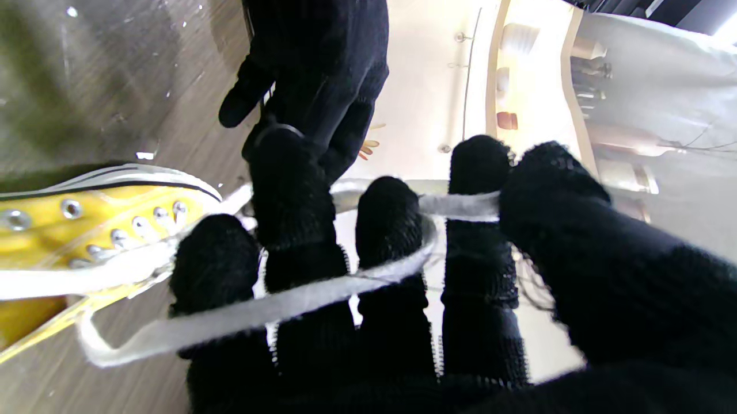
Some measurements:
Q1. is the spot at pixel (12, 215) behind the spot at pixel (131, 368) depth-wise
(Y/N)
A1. N.

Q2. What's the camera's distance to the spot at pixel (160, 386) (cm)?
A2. 34.2 cm.

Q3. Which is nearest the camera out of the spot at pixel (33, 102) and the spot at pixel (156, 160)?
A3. The spot at pixel (33, 102).

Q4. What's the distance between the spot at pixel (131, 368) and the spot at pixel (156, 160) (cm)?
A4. 19.2 cm.

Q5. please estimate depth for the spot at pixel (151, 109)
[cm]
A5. 22.9 cm.

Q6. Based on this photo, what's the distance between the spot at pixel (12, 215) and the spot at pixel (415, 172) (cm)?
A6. 55.2 cm.

